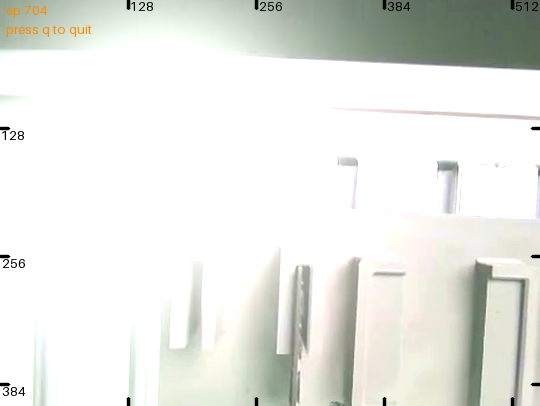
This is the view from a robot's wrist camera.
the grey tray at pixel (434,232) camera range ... 18 cm.
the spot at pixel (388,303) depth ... 17 cm.
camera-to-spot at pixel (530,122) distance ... 19 cm.
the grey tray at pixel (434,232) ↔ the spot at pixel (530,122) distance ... 6 cm.
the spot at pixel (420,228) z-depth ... 18 cm.
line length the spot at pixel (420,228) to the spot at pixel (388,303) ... 3 cm.
